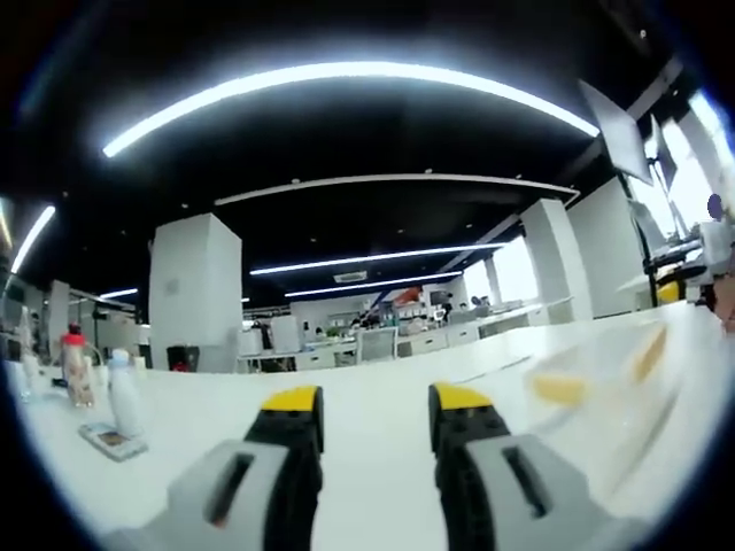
What depth would a depth sensor at the camera report for the spot at (x=504, y=258) (m)?

5.41m

Depth comparison between the spot at (x=339, y=122) and the white table at (x=368, y=424): which is farther?

the spot at (x=339, y=122)

How far is the spot at (x=414, y=241) from where the picture was taken (m)?

4.82m

From where the camera sits, does the spot at (x=222, y=198) lie nearer than the spot at (x=544, y=281)?

yep

